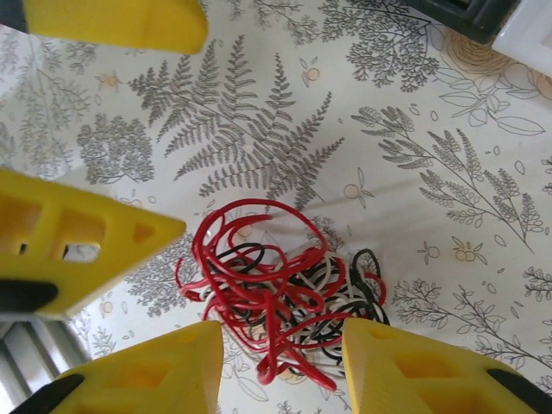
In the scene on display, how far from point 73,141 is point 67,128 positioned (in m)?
0.013

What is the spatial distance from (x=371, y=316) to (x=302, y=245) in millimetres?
52

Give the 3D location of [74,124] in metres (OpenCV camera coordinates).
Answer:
(-0.154, -0.062, 0.251)

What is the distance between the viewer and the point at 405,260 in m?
0.175

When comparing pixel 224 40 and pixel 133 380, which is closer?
pixel 133 380

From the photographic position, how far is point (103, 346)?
0.226m

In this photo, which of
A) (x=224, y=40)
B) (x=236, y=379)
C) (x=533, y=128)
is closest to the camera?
(x=533, y=128)

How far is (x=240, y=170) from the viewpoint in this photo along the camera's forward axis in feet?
0.679

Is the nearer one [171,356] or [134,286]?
[171,356]

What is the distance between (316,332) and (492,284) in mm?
89

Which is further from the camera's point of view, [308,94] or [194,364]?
[308,94]

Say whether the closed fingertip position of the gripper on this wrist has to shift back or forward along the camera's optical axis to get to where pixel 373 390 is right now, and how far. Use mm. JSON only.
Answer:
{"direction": "back", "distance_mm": 26}

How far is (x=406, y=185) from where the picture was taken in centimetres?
17.7

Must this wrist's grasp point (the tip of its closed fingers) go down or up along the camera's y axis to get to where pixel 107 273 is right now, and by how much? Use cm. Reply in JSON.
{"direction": "up", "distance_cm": 2.1}

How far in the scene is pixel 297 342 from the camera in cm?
16.7

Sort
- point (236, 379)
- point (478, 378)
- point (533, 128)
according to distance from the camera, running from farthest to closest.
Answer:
point (236, 379)
point (533, 128)
point (478, 378)

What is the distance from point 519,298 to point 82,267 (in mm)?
181

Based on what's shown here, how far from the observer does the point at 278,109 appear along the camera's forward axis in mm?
203

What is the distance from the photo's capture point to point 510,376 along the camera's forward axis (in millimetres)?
61

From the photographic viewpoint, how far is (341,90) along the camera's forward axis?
0.192 meters

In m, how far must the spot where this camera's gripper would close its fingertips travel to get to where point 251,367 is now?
0.117

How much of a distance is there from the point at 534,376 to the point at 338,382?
0.299 ft

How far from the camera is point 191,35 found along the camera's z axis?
0.117 m

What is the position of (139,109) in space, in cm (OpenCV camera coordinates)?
(-9.7, -6.8, 23.4)

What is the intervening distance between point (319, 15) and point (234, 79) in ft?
0.209

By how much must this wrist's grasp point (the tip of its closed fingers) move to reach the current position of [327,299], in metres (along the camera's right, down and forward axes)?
(0.024, 0.013, 0.081)

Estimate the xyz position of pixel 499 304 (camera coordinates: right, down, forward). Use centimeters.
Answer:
(10.6, 4.7, 16.0)
